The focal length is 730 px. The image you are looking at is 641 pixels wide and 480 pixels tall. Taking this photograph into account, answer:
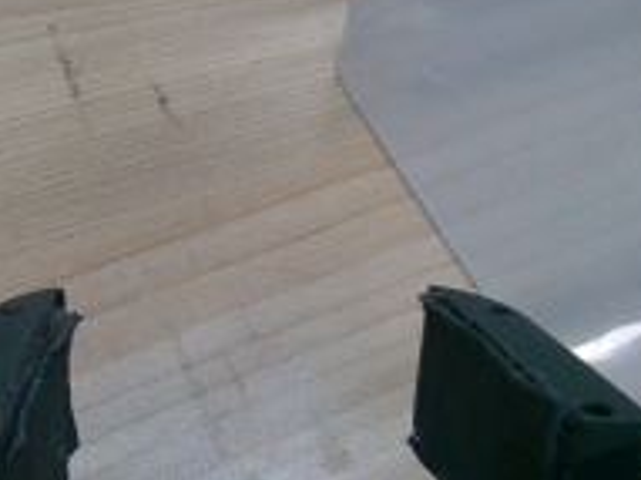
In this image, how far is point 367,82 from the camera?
0.629 ft

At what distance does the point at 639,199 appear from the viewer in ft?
0.432

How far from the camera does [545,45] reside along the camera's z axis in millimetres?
137

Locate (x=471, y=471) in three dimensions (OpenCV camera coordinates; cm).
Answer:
(1.8, 2.8, 9.2)

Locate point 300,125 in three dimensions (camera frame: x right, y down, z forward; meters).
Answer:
(-0.006, -0.029, 0.194)

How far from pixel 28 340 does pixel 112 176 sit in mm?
101

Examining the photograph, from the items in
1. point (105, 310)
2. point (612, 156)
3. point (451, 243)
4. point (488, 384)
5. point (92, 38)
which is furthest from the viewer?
point (92, 38)

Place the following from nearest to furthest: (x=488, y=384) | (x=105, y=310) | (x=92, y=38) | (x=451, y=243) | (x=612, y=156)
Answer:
1. (x=488, y=384)
2. (x=612, y=156)
3. (x=105, y=310)
4. (x=451, y=243)
5. (x=92, y=38)

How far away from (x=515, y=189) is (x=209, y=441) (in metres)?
0.078

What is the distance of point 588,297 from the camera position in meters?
0.156

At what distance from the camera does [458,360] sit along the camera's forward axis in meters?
0.096

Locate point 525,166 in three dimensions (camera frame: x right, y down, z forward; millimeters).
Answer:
(38, -14, 151)

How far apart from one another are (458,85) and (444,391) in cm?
8.1

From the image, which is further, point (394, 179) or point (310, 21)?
point (310, 21)

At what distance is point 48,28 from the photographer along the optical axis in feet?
0.657

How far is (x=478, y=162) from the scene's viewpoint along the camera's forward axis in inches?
6.39

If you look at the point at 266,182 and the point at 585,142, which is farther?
the point at 266,182

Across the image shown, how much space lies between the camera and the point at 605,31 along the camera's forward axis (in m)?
0.125

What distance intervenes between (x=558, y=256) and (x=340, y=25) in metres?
0.099

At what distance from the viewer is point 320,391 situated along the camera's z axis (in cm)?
15.3

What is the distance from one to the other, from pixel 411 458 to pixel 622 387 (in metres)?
0.049

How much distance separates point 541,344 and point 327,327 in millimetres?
77

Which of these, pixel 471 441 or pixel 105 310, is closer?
pixel 471 441
